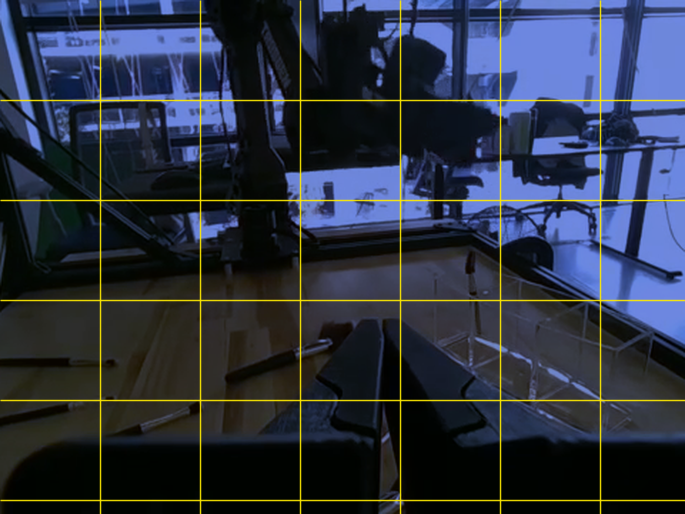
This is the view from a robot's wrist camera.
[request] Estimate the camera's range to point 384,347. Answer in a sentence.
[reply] In camera coordinates, point 384,347 has a depth of 9 centimeters.
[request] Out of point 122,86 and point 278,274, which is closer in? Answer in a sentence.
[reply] Between point 122,86 and point 278,274, the one closer to the camera is point 278,274.
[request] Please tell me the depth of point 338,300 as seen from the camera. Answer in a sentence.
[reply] From where the picture was taken, point 338,300 is about 61 centimeters away.
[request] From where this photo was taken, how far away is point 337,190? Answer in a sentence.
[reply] The camera is separated from point 337,190 by 351 centimeters.
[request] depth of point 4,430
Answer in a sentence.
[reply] The depth of point 4,430 is 38 centimeters.
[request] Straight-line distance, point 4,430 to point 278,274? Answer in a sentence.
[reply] The segment joining point 4,430 and point 278,274 has a length of 39 centimeters.
